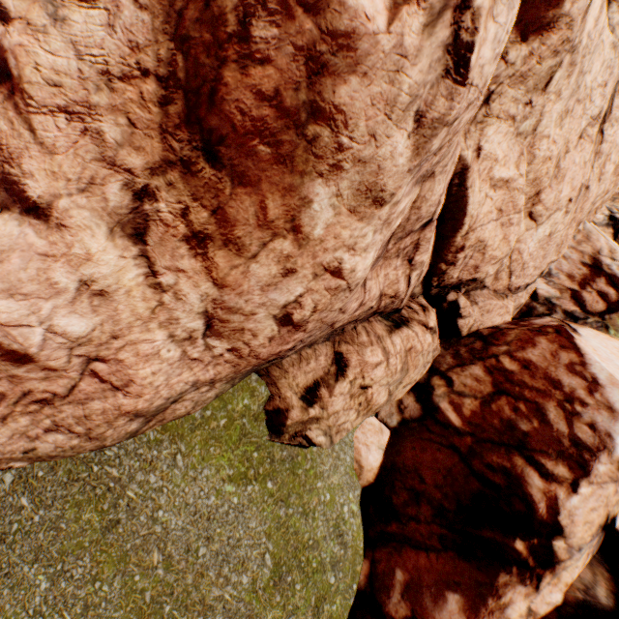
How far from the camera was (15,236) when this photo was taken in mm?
2068

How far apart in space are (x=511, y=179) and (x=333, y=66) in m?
3.84

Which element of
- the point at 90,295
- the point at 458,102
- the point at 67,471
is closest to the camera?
the point at 458,102

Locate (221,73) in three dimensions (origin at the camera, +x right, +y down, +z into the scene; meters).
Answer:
(-0.52, -1.39, 1.82)

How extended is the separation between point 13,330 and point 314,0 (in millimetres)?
2949

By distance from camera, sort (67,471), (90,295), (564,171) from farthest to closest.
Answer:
(564,171) > (67,471) > (90,295)

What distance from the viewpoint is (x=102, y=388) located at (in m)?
2.94

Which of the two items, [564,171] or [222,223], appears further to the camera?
[564,171]

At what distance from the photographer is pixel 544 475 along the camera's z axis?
380 cm

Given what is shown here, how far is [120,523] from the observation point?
330 centimetres

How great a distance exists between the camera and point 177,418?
11.6 feet

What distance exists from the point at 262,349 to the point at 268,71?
2.36 metres

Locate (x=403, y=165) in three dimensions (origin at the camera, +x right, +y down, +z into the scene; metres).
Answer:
(0.70, -1.06, 2.29)

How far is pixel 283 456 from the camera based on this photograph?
3908mm

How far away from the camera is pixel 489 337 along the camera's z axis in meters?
5.32

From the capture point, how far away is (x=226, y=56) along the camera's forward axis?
1.79 m

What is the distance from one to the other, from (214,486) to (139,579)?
3.61ft

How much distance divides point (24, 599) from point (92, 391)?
2.24m

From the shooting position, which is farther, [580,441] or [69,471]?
[580,441]

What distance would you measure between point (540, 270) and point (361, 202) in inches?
230

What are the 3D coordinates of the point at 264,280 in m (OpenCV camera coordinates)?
(-0.39, -0.25, 2.70)

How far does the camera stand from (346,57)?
1751 millimetres

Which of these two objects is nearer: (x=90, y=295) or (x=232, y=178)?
(x=232, y=178)
